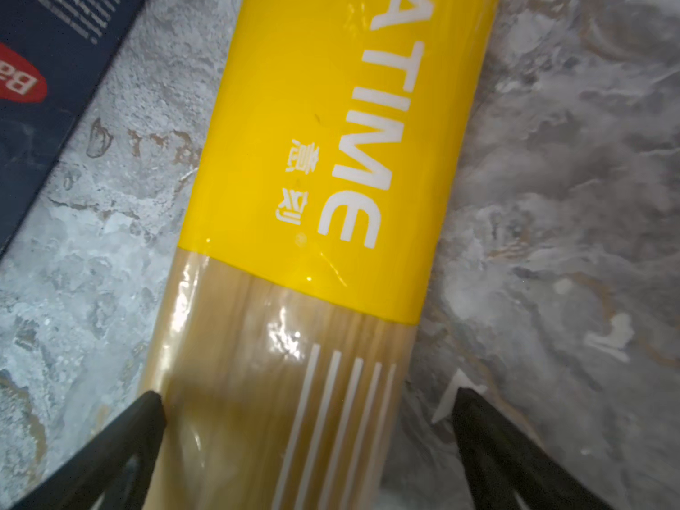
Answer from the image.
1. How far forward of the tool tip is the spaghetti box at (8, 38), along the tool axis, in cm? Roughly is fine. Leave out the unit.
5
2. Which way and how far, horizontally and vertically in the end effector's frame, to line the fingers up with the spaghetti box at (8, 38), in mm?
left by 95, up by 97
